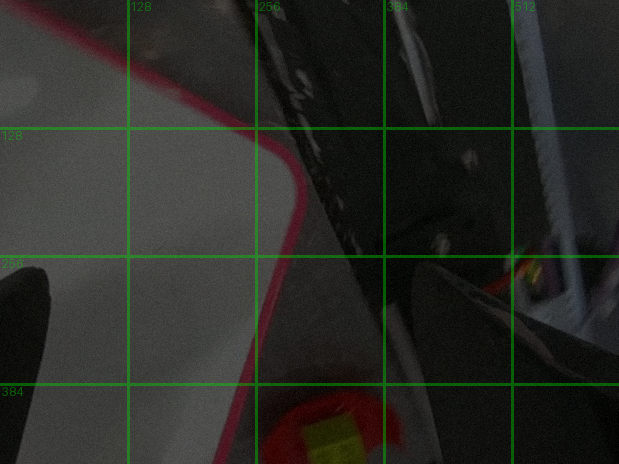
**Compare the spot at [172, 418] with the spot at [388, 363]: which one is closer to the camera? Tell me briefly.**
Should be the spot at [172, 418].

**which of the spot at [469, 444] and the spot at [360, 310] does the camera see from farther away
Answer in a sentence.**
The spot at [360, 310] lies farther out.

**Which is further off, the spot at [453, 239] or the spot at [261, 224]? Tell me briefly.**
Farther: the spot at [453, 239]

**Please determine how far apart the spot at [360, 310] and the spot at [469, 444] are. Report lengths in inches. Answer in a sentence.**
It comes to 11.1 inches.

